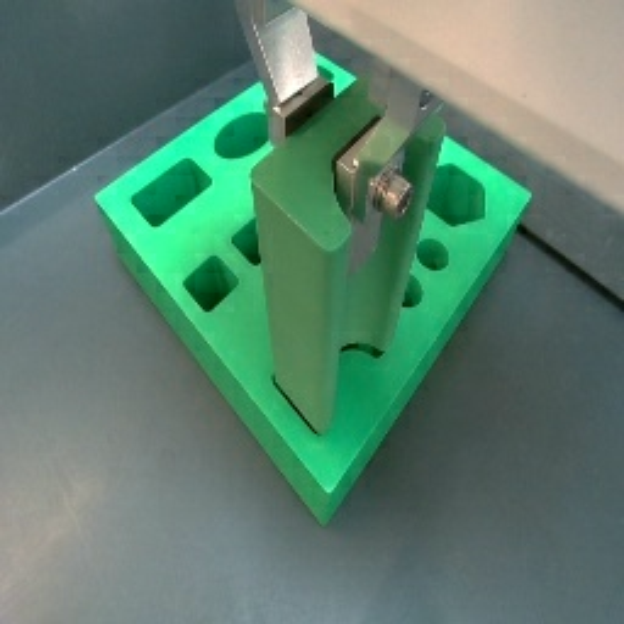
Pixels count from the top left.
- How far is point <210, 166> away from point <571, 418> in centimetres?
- 28.9 centimeters.
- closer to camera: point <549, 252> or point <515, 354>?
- Point <515, 354>.
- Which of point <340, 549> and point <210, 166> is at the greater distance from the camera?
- Point <210, 166>.
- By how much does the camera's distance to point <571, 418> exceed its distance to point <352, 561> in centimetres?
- 4.1 centimeters.
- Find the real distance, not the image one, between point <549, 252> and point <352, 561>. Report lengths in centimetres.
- 25.9 centimeters.
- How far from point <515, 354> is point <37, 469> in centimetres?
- 32.6 centimeters.
